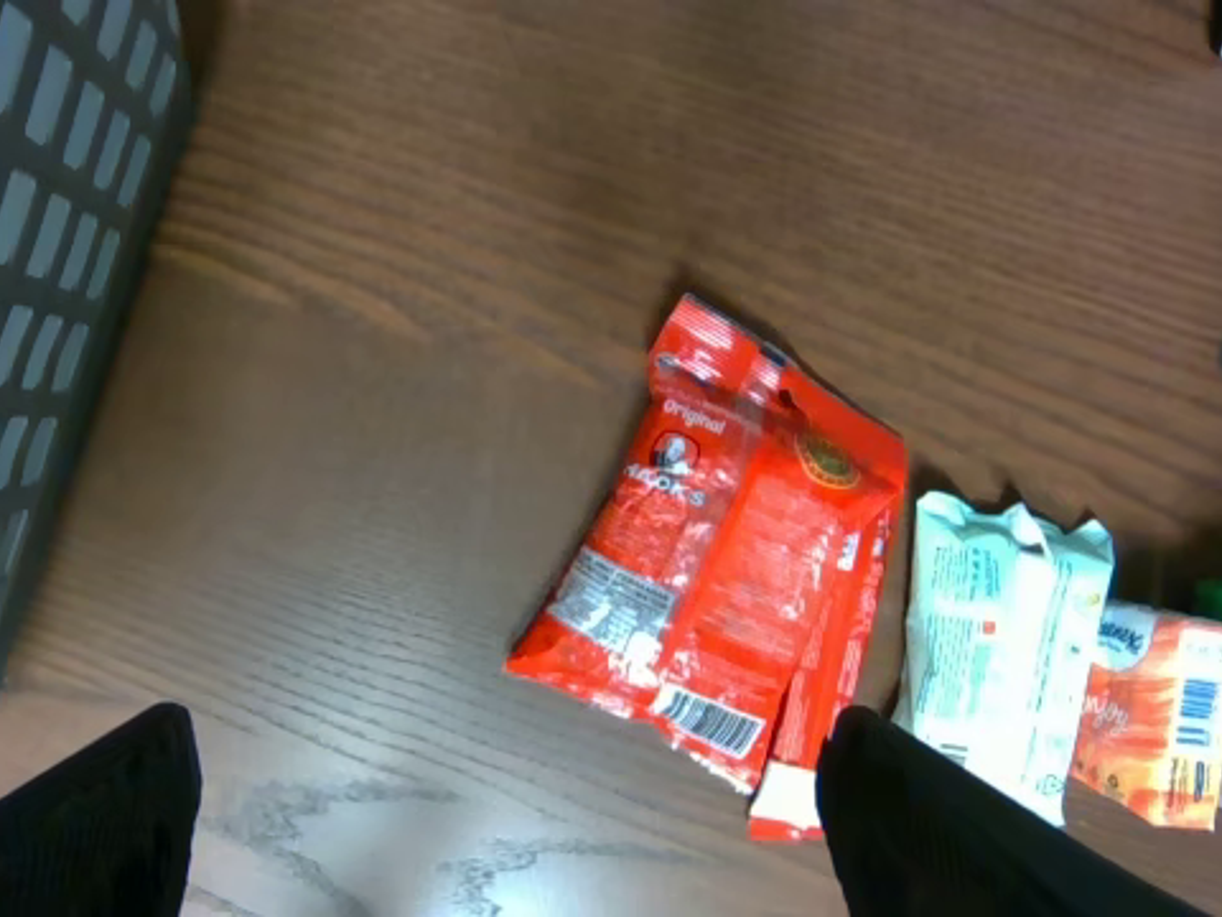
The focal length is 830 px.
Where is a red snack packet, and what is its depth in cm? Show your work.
Pixel: (691, 597)
Edges: (630, 717), (799, 372)
Apparent span = sqrt((799 - 630)^2 + (717 - 372)^2) = 384 px
Real span ≈ 15.4 cm
Distance = focal length * real span / apparent span = 830 * 15.4 / 384 = 33.3 cm
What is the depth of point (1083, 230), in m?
0.344
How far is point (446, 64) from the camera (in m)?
0.350
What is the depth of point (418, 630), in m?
0.349
